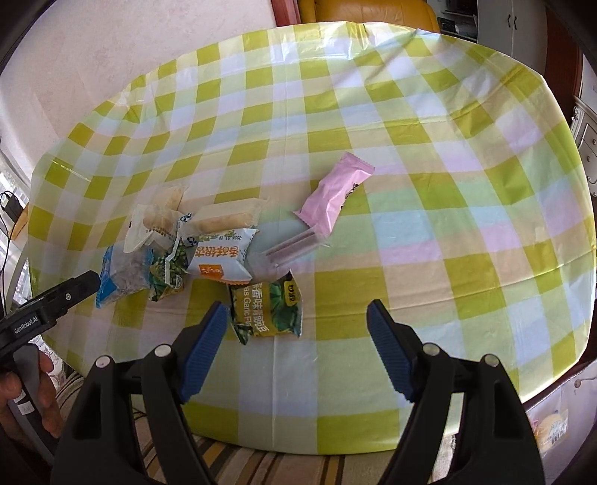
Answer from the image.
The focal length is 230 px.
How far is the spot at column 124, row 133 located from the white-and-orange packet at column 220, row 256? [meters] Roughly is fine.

approx 0.47 m

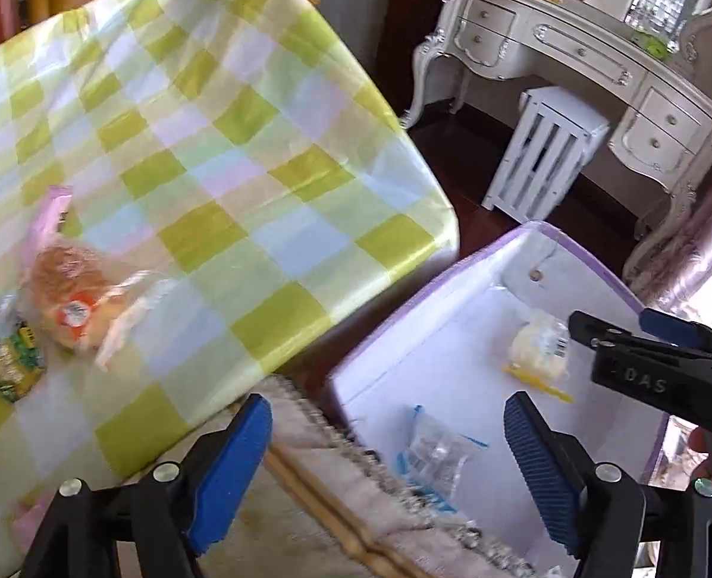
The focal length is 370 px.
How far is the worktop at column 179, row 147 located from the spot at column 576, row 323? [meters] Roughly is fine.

approx 0.38 m

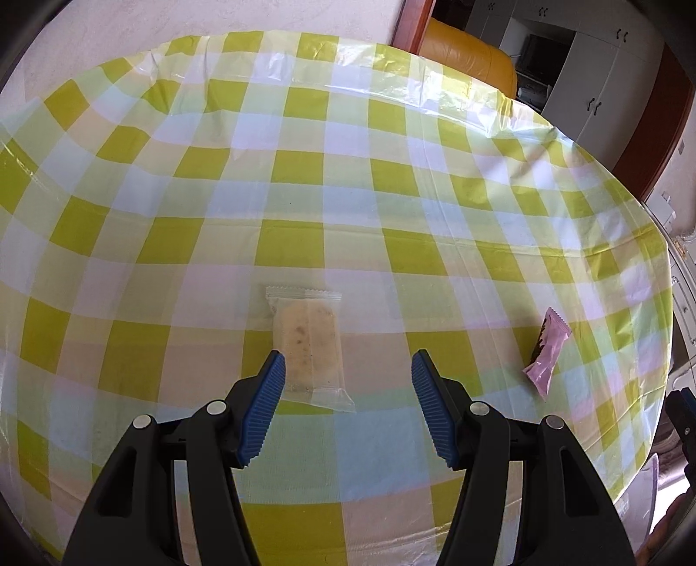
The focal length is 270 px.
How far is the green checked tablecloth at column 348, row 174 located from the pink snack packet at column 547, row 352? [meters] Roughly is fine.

approx 0.27 m

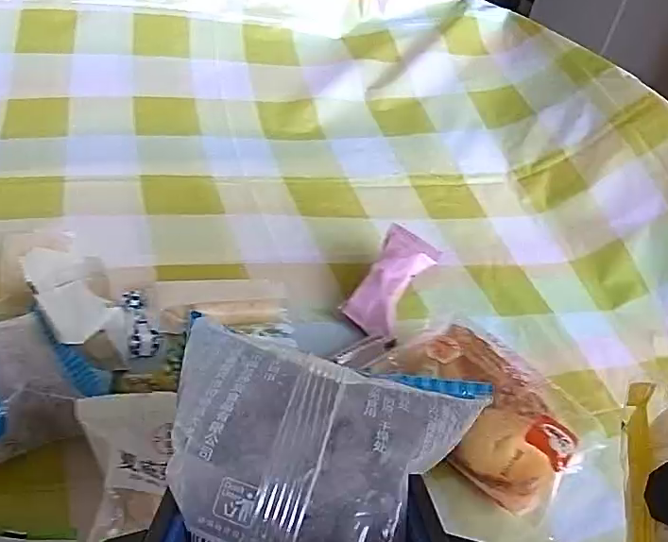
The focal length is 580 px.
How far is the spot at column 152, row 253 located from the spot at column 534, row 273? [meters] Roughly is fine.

approx 0.29 m

